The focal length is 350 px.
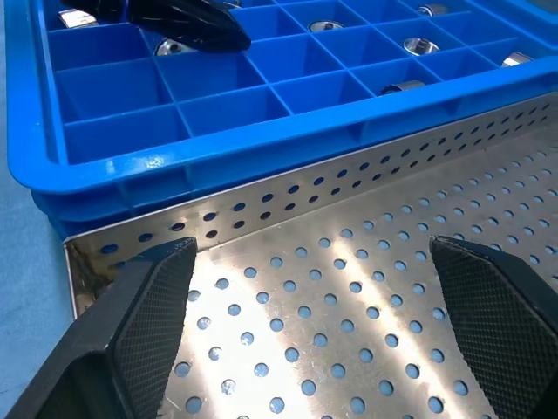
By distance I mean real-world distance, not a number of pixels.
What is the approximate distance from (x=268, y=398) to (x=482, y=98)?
8.96 inches

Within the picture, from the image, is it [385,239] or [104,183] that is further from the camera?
[385,239]

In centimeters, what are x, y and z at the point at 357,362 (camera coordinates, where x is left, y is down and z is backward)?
(-4.0, 7.5, -16.8)

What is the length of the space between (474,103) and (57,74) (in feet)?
0.865

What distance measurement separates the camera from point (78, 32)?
0.225m

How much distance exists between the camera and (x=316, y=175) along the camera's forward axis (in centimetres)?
19.1

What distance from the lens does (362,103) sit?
0.188 m

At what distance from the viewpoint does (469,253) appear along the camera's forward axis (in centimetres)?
8.4

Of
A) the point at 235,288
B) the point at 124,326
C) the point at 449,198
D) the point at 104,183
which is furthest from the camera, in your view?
the point at 449,198

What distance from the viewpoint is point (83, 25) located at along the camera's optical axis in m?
0.235

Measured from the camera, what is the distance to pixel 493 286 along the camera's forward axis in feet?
0.245

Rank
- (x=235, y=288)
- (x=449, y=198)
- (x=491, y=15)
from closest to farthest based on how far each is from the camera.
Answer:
(x=235, y=288)
(x=449, y=198)
(x=491, y=15)

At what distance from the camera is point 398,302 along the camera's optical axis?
7.49 inches

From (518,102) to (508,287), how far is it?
0.781 feet

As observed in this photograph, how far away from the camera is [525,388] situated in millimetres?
65

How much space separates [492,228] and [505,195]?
0.122 feet

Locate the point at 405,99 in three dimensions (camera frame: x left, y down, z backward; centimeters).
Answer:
(-7.4, -6.2, -19.5)

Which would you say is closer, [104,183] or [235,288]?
[104,183]

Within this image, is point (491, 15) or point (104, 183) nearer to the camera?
point (104, 183)

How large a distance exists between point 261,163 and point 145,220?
0.062 metres

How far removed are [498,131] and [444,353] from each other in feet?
0.601

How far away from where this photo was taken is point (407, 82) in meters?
0.266

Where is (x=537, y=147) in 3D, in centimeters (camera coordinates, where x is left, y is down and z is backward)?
(-22.0, -5.1, -28.8)
